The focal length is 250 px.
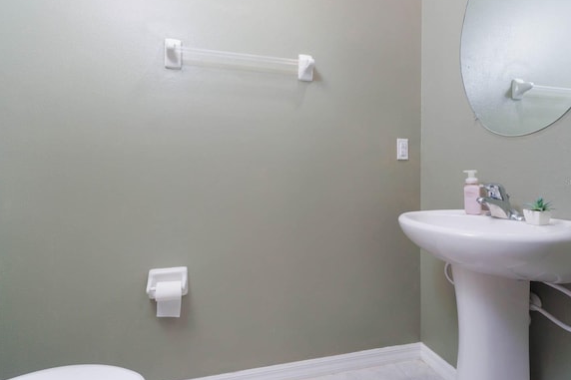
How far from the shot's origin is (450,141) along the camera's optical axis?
115 cm

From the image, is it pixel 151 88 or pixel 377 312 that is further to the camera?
pixel 377 312

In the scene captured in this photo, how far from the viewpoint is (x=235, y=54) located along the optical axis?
1068 millimetres

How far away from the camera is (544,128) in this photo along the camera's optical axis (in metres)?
0.82

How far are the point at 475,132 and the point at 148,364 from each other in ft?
5.41

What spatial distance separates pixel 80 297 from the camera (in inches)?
39.3

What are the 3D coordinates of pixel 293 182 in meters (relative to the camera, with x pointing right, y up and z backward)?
(0.04, 0.04, -1.18)

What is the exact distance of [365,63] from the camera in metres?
1.24

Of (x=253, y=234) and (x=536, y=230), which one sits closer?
(x=536, y=230)

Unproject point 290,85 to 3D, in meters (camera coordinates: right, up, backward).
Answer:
(0.03, 0.48, -1.15)

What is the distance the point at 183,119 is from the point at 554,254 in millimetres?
1246

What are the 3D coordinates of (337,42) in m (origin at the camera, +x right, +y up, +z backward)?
(0.25, 0.71, -1.20)

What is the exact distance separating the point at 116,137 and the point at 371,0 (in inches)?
52.7

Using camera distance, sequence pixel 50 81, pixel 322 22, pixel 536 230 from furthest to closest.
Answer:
pixel 322 22
pixel 50 81
pixel 536 230

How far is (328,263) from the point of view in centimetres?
123

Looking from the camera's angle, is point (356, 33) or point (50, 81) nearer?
point (50, 81)

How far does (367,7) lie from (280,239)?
1209mm

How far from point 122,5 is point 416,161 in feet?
4.89

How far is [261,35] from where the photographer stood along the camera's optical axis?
1.11 m

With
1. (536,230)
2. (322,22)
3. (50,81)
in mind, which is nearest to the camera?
(536,230)

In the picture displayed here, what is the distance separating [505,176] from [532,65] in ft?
1.26

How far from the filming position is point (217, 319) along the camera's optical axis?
112 centimetres

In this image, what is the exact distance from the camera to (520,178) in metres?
0.89
